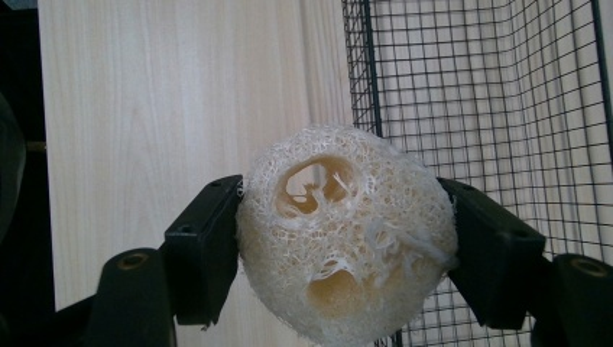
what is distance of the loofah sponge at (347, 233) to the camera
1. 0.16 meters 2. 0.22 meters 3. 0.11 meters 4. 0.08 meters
4. 0.08 meters
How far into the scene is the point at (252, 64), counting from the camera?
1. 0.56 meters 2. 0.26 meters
2. 0.26 meters
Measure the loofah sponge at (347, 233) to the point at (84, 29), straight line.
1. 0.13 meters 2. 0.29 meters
2. 0.29 meters
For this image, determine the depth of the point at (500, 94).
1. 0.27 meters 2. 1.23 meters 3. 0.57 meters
1. 0.27 meters
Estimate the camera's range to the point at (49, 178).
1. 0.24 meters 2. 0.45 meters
1. 0.24 meters
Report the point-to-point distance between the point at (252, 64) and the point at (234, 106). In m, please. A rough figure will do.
0.04 meters
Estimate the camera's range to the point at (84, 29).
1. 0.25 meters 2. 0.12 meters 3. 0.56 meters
1. 0.25 meters
